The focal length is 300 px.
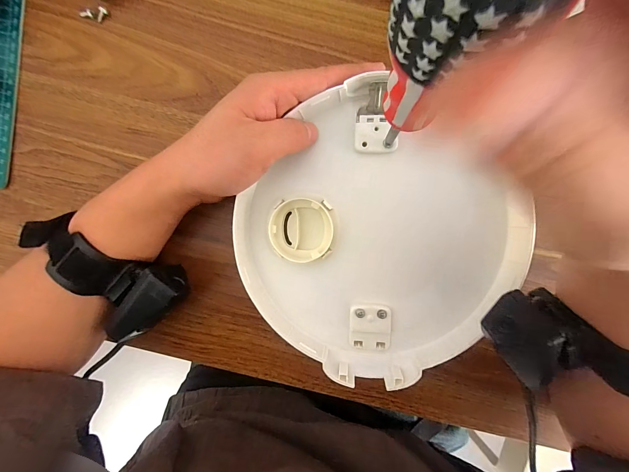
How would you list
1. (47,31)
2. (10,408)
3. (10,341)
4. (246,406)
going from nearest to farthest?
(10,408) < (10,341) < (47,31) < (246,406)

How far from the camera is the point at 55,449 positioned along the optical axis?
7.02 inches

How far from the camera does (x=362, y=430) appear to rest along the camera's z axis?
0.249m

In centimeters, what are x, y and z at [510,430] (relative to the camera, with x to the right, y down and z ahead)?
(18.3, 18.1, 27.7)

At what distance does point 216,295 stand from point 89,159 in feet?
0.539

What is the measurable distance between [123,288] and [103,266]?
0.075 feet

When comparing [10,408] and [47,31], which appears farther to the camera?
[47,31]

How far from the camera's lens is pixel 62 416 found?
0.621 ft

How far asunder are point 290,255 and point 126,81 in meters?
0.208

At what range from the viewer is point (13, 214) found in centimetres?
26.7

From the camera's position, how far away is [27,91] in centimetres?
25.9

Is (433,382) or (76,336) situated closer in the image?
(76,336)

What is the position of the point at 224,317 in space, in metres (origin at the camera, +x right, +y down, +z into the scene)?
(-0.084, 0.076, 0.276)

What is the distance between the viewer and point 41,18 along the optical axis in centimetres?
25.4

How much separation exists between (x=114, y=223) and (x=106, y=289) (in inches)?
2.17

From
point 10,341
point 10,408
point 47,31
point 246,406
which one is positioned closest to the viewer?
point 10,408

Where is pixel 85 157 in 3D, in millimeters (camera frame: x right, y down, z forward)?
(-202, -69, 262)

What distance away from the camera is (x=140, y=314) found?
22.3 centimetres

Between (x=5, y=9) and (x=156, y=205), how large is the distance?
234 millimetres

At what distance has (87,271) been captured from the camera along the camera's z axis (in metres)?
0.208

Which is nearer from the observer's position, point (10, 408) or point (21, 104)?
point (10, 408)

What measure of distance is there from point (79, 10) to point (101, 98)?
73 millimetres

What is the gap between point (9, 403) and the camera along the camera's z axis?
0.179 metres
